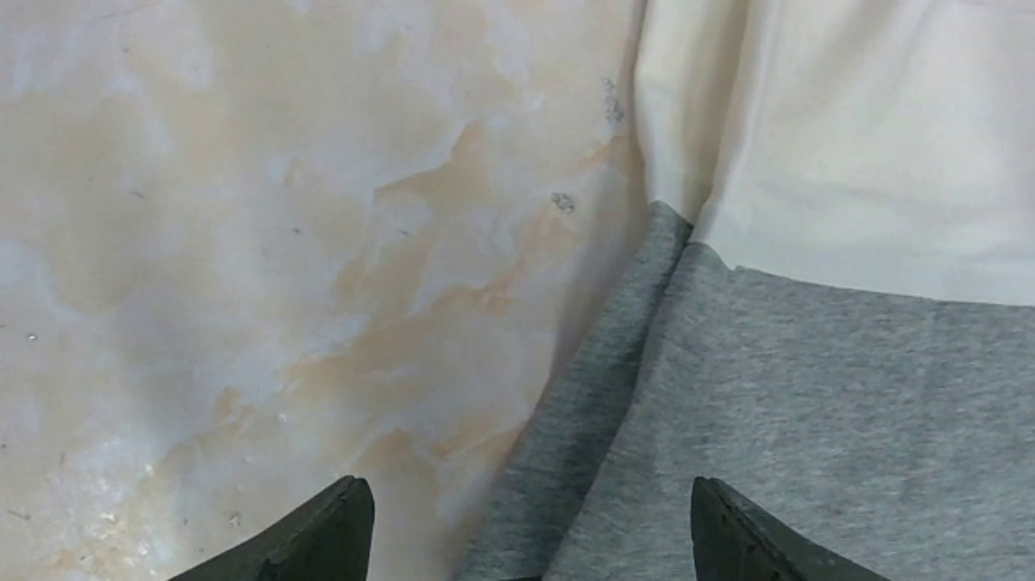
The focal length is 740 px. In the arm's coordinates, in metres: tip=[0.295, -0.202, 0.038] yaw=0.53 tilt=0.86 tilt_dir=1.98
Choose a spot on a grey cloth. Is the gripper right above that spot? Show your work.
Grey cloth: at (957, 436)
Going straight down, the gripper lands at: (516, 487)
Gap right in the image ≈ 0.111 m
Gap up in the image ≈ 0.011 m
Image right, in the arm's axes = (cos(yaw), sin(yaw)) = (cos(0.53), sin(0.53)) = (0.863, 0.506)
Image up, in the arm's axes = (-sin(yaw), cos(yaw)) = (-0.506, 0.863)
Move = gap right × image right + gap up × image up = 0.111 × (0.863, 0.506) + 0.011 × (-0.506, 0.863) = (0.090, 0.066) m
New position = tip + move = (0.295, -0.202) + (0.090, 0.066) = (0.385, -0.136) m
Length of the move = √(0.090² + 0.066²) = 0.112 m
Lined up (within 0.02 m)? 0.112 ≥ 0.02, so no
